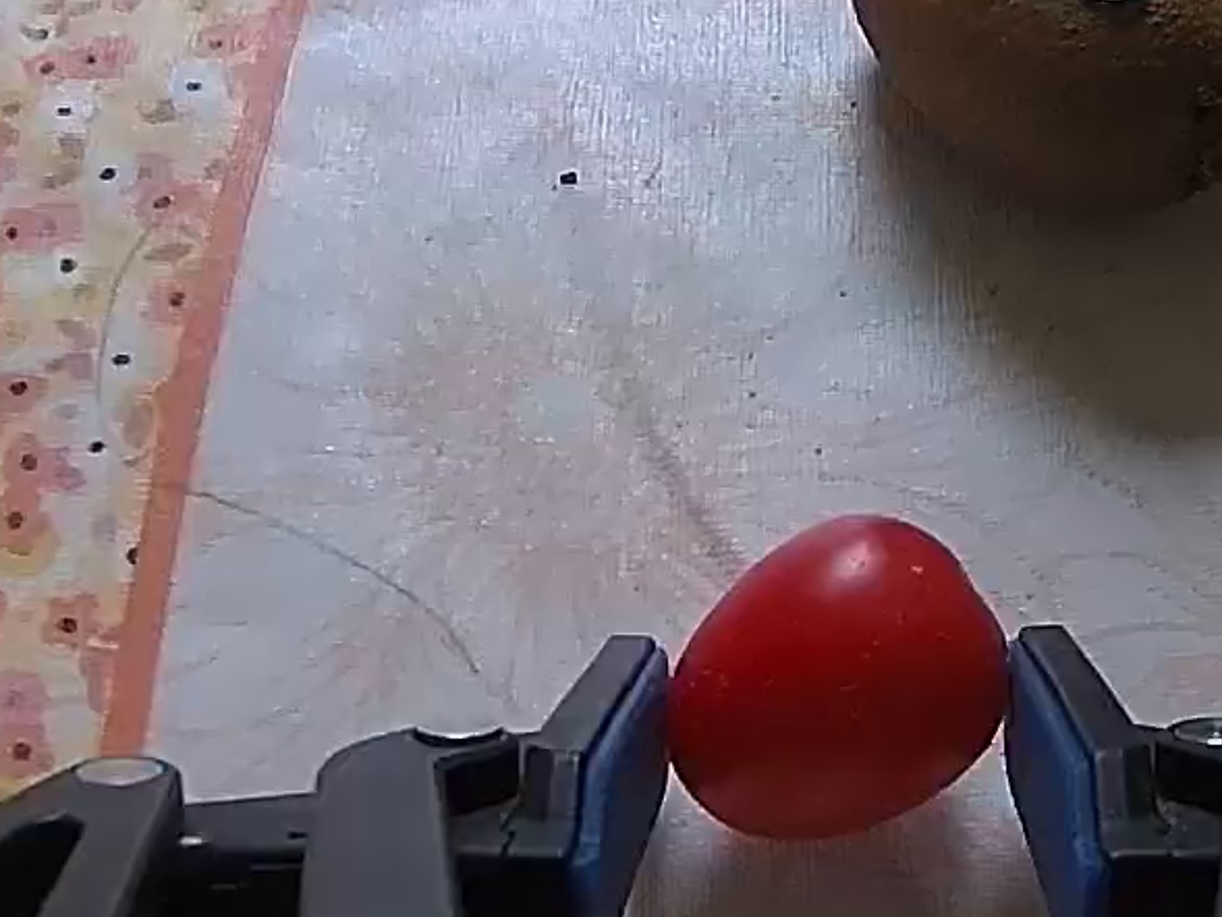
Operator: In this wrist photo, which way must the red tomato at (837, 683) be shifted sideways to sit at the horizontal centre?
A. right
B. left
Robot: B
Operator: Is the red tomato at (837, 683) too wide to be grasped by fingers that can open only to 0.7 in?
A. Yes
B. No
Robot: A
